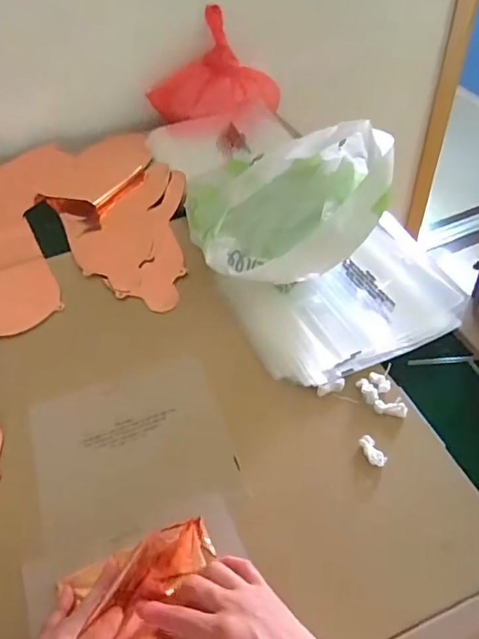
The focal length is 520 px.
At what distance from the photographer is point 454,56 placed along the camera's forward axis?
4.156 ft

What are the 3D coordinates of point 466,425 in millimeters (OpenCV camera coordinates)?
(247, 115, 574)

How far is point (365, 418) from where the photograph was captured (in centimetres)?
55.4

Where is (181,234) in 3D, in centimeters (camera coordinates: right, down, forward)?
(-8.7, -12.7, 77.0)

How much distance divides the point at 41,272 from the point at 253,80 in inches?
22.26

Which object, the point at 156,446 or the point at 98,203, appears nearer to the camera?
the point at 156,446

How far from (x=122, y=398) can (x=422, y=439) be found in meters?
0.324

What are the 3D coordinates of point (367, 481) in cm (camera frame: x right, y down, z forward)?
(12.3, 15.6, 50.8)

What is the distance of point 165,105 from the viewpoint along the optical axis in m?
0.948

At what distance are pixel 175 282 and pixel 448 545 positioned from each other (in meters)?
0.440

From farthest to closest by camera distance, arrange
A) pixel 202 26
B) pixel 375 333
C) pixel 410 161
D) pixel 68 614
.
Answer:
1. pixel 410 161
2. pixel 202 26
3. pixel 375 333
4. pixel 68 614

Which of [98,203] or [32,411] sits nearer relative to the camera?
[32,411]

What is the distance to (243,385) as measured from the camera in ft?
1.918

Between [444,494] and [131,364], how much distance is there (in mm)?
362

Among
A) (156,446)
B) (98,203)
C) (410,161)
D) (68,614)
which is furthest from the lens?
(410,161)

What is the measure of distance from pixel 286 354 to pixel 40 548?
32.2 centimetres

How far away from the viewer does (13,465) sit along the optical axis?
537 millimetres

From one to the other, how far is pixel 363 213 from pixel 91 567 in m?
0.485

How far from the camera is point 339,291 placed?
0.676 meters

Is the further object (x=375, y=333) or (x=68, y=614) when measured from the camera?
(x=375, y=333)

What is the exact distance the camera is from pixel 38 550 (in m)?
0.484

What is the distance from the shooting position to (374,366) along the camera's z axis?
59.0 cm

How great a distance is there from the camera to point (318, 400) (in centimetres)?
56.8
